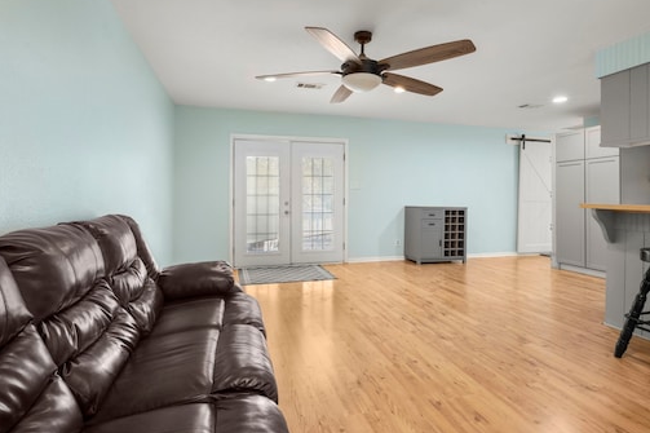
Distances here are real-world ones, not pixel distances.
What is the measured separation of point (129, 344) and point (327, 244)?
175 inches

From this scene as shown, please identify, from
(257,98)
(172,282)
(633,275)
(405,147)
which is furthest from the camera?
(405,147)

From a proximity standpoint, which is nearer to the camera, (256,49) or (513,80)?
(256,49)

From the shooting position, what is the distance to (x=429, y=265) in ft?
18.9

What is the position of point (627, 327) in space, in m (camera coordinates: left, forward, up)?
(-2.09, 2.50, -0.76)

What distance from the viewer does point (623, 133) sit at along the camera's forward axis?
3111mm

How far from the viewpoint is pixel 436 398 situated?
2.00 metres

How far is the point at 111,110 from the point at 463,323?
3.25m

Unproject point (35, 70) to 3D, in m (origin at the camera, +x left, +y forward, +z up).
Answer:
(1.24, 1.44, 0.63)

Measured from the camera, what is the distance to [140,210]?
3.25 meters

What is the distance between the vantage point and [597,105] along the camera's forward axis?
491 cm

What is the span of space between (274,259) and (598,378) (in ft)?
13.7

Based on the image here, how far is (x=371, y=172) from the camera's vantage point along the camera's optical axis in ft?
19.6

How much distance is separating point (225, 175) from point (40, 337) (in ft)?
14.7

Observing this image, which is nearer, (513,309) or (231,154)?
(513,309)

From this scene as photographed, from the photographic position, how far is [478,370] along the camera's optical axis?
7.61 feet

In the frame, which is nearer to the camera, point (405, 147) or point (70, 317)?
point (70, 317)

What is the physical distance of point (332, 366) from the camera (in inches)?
93.0

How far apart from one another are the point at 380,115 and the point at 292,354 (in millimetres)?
4240

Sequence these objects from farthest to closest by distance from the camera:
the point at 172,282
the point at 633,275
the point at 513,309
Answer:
the point at 513,309 → the point at 633,275 → the point at 172,282

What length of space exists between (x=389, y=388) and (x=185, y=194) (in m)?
4.17

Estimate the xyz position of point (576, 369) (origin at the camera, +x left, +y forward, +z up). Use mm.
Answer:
(-1629, 2357, -977)

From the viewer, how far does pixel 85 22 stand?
192cm
